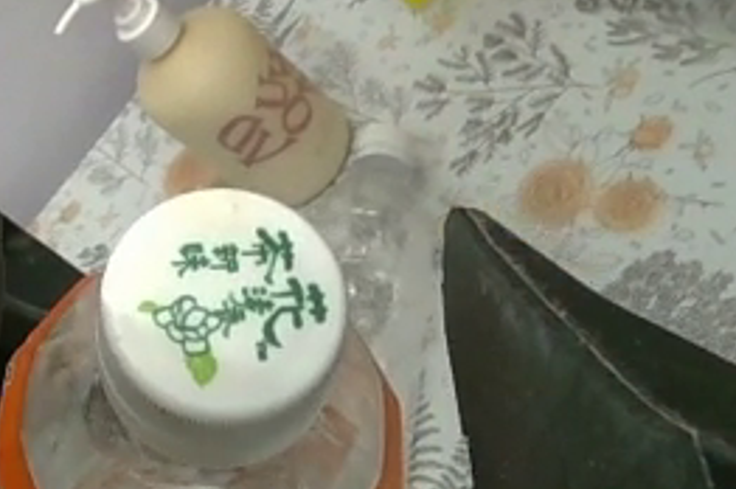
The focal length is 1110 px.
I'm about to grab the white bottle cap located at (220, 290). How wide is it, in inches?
1.3

